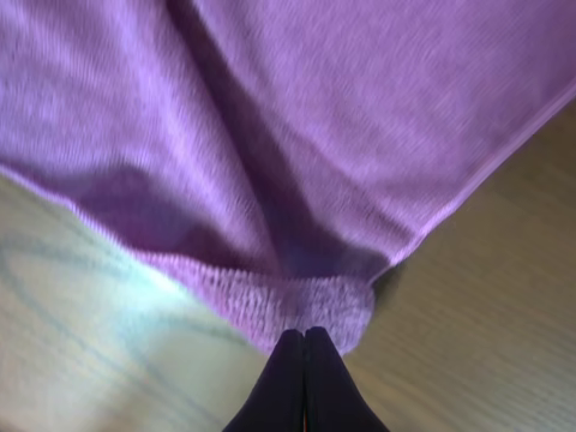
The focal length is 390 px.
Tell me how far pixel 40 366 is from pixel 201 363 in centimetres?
12.1

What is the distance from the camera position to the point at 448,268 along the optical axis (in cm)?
19.2

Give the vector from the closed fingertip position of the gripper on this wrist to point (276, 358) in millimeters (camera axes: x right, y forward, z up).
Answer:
(-5, -19, 7)

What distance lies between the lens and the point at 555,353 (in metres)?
0.20

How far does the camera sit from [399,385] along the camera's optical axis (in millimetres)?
222

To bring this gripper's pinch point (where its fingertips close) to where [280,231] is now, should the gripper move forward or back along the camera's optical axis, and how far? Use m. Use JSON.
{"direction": "forward", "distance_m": 0.102}

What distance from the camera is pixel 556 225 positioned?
0.17 meters

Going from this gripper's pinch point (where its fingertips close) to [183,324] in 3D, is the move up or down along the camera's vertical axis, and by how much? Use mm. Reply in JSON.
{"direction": "down", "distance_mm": 31}

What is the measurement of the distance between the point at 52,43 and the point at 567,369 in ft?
1.01

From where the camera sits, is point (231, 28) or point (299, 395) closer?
point (299, 395)

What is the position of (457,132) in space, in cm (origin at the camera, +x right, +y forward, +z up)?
(7.5, 16.9, 3.7)

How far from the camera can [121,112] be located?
19.3 centimetres

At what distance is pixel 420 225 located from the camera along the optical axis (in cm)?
18.2

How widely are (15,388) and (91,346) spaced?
8.4 centimetres

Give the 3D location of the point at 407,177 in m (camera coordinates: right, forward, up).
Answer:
(0.056, 0.180, 0.018)

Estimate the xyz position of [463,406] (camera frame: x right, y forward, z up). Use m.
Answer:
(0.101, 0.219, -0.109)

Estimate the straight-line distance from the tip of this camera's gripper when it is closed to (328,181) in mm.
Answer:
107

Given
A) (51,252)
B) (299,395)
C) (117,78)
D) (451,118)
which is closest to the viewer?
(299,395)

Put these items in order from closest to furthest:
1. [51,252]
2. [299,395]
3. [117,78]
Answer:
1. [299,395]
2. [117,78]
3. [51,252]

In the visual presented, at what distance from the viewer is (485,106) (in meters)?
0.16

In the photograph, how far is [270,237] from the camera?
19.5cm

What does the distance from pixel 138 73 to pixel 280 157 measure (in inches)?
3.02

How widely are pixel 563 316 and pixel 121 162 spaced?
0.775 ft

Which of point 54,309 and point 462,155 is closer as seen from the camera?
point 462,155

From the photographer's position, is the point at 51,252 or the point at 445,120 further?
the point at 51,252

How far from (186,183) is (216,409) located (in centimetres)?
15.6

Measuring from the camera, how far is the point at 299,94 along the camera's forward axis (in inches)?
6.93
